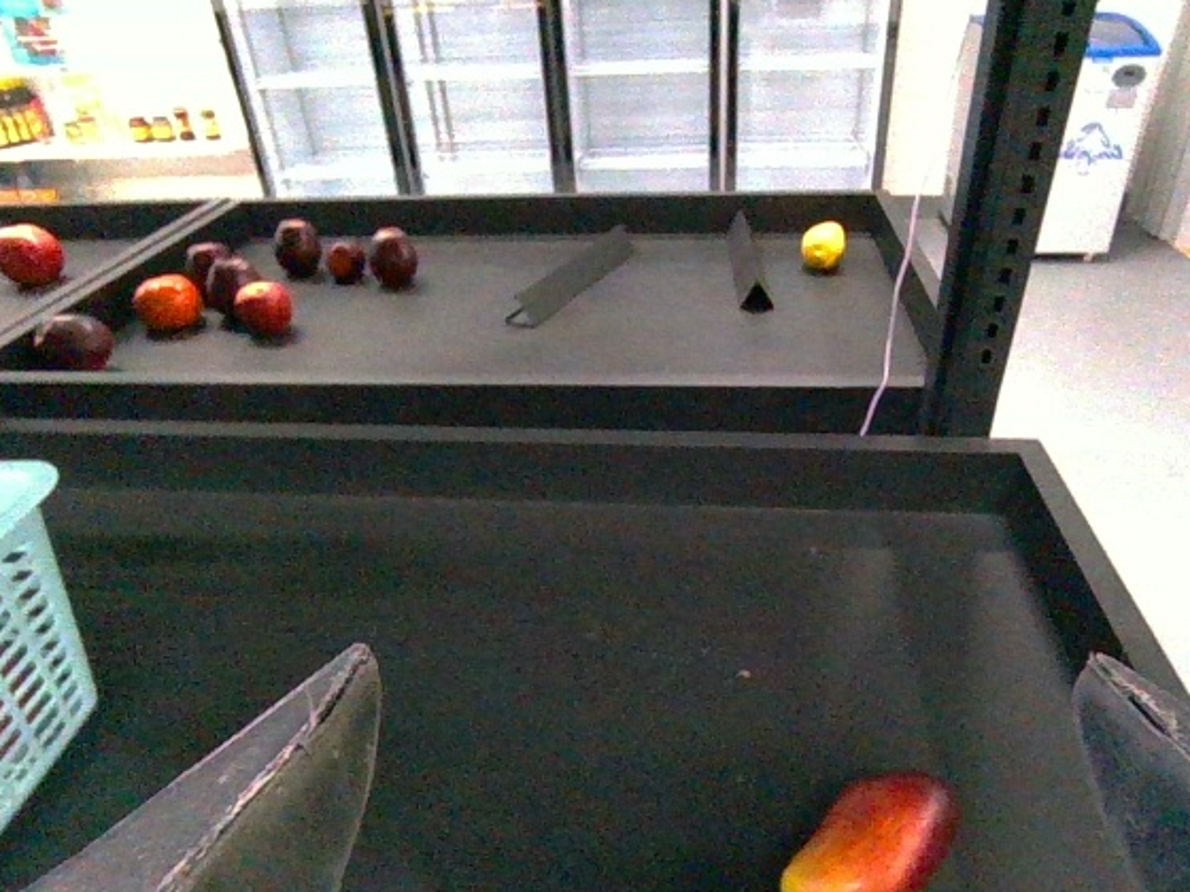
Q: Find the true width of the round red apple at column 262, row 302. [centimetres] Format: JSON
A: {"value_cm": 7.3}
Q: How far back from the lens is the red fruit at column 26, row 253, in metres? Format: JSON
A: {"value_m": 1.337}
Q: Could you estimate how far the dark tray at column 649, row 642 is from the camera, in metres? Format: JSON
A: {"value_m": 0.668}
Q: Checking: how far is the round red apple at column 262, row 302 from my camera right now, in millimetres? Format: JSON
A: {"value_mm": 1148}
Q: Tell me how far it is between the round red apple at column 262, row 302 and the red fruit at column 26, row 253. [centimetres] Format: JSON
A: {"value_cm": 51.9}
